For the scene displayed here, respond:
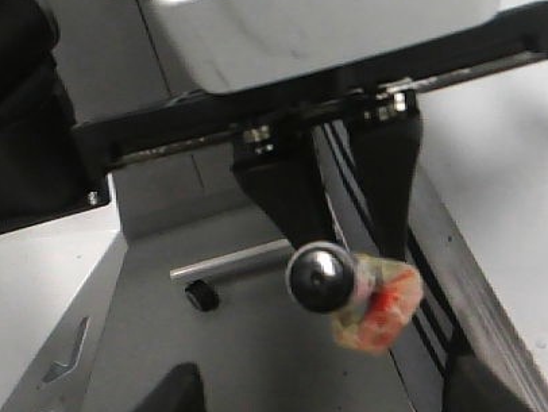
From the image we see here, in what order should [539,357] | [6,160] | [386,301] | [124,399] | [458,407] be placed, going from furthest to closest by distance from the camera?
[124,399]
[6,160]
[539,357]
[386,301]
[458,407]

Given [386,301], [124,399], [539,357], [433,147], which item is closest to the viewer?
[386,301]

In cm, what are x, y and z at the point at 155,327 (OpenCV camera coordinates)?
(-23.2, 24.0, 132.3)

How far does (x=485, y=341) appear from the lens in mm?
271

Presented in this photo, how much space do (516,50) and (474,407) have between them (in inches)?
5.45

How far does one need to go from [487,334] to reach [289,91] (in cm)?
14.2

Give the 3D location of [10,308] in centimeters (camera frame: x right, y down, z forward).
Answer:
(-18.0, 7.1, 47.0)

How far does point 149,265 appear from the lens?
1.42m

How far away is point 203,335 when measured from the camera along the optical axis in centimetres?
129.1

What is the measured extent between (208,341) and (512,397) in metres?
1.22

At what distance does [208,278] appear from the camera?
1358mm

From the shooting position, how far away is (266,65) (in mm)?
137

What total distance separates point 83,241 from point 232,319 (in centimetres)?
84.9

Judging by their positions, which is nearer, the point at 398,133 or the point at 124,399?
the point at 398,133

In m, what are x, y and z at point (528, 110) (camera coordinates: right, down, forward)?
(0.112, -0.042, 0.286)

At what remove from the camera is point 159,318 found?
1335 millimetres

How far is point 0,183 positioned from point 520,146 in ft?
1.09

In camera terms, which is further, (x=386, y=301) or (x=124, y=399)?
(x=124, y=399)

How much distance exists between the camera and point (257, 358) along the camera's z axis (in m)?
1.24

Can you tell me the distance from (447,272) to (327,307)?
0.17m

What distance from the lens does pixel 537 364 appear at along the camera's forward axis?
0.25 m

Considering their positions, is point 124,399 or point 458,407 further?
point 124,399

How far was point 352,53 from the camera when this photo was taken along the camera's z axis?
13.6 cm
